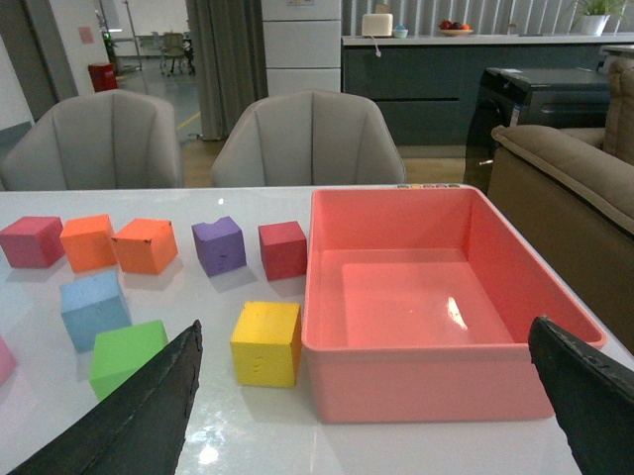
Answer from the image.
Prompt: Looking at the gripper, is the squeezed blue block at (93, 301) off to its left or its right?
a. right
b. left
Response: b

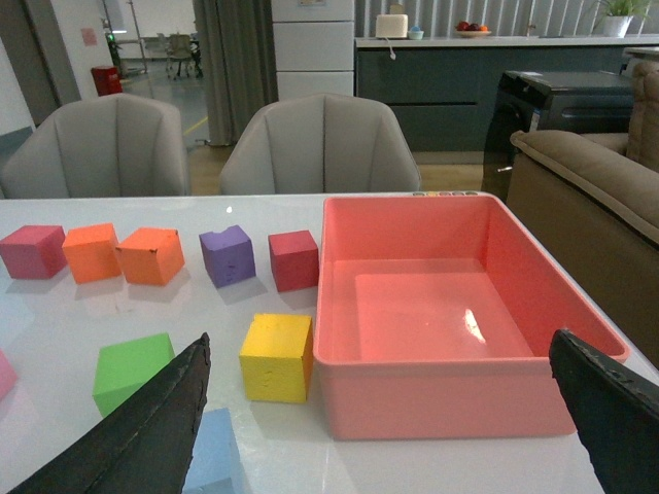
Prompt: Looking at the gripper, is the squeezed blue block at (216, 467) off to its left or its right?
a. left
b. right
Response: a

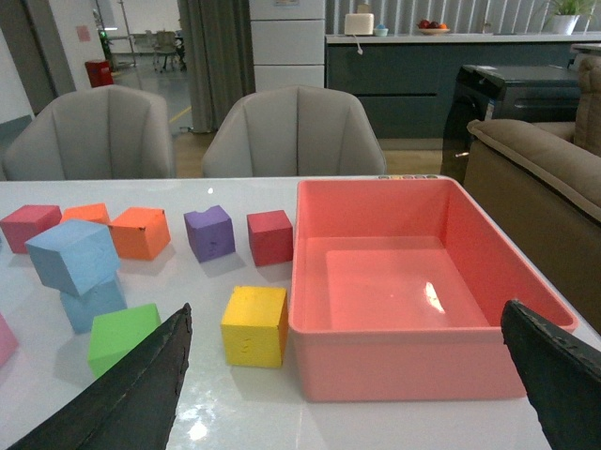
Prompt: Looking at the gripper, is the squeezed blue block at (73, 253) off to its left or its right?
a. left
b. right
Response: a

